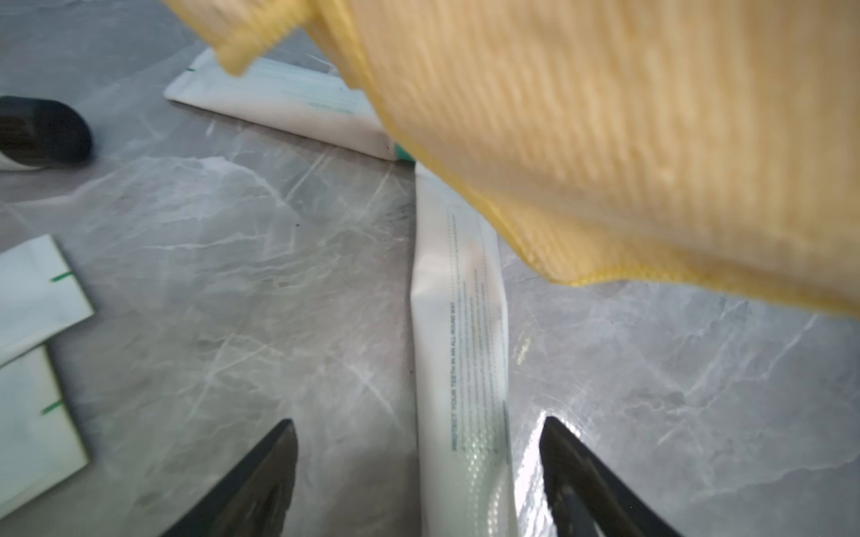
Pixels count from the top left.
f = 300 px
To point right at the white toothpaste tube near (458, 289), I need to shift 0.017 m to the right and 0.017 m up.
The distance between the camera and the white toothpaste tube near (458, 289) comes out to 0.135 m.
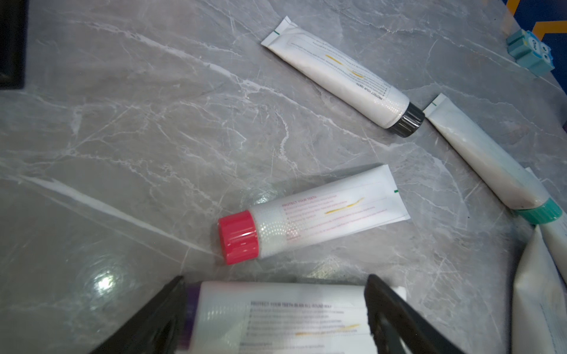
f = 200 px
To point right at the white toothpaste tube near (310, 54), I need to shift 0.031 m to the right and 0.097 m up.
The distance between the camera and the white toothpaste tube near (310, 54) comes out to 0.186 m.
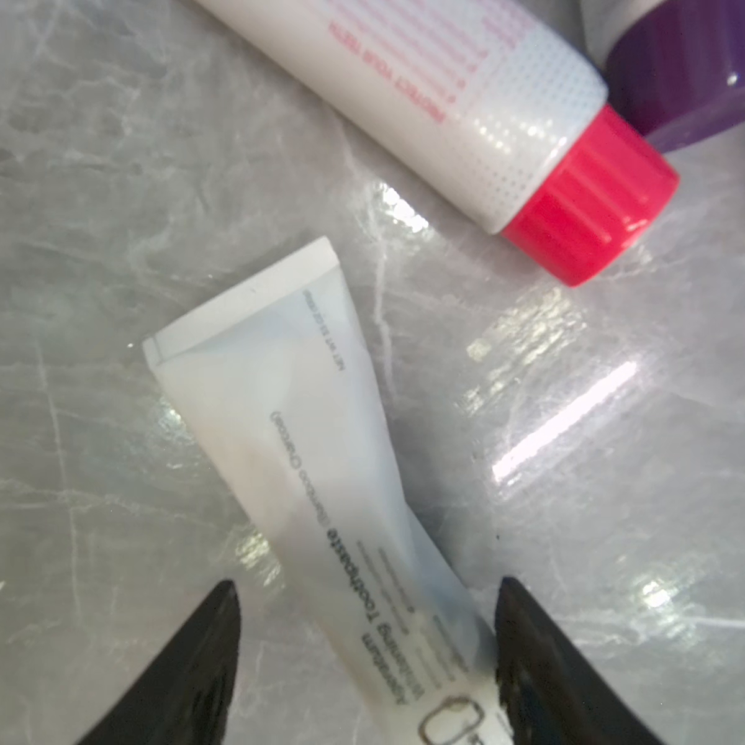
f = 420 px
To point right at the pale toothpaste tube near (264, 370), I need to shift 0.024 m to the left and 0.044 m up.
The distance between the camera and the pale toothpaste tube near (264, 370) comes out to 0.095 m.
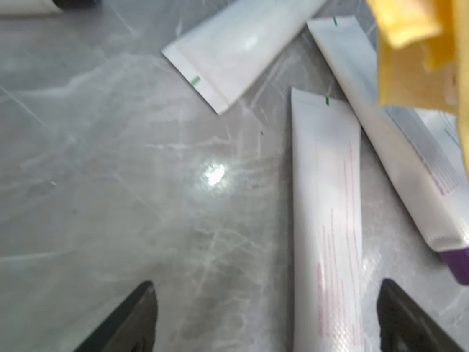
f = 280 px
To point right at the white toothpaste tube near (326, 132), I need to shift 0.034 m to the right and 0.013 m up.
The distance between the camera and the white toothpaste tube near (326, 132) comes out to 0.169 m.
